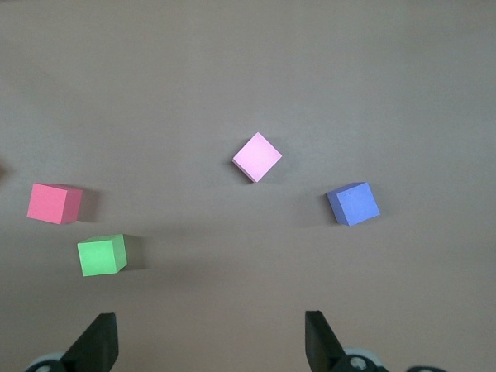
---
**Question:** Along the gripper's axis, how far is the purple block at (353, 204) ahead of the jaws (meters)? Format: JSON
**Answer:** {"result_m": 0.384}

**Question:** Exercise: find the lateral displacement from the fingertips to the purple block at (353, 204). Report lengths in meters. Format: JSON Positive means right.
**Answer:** {"right_m": 0.219}

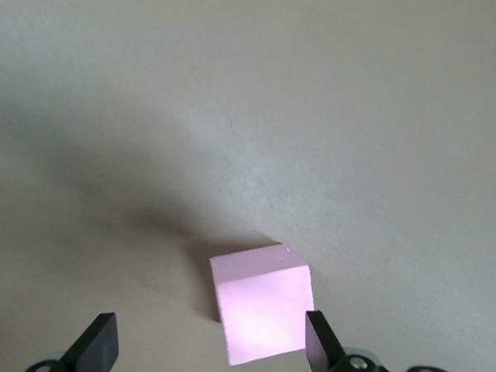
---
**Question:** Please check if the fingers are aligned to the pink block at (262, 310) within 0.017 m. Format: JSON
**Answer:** {"result": false}

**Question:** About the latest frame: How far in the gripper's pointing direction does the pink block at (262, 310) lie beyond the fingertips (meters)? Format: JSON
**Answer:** {"result_m": 0.039}

